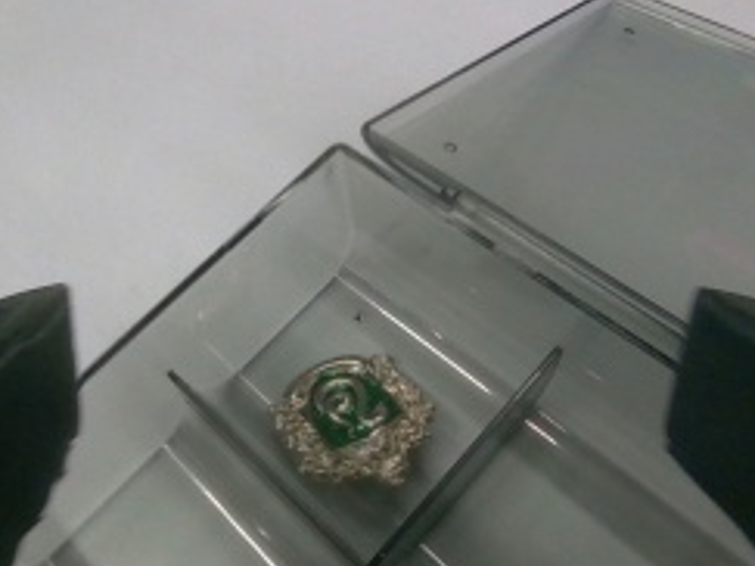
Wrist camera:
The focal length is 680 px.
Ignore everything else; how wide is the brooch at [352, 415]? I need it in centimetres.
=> That'd be about 3.6 cm.
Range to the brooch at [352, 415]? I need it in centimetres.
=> Approximately 15.0 cm.
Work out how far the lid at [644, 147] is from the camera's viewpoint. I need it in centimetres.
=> 18.8 cm, roughly.
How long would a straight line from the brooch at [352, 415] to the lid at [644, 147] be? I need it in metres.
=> Somewhere around 0.114 m.
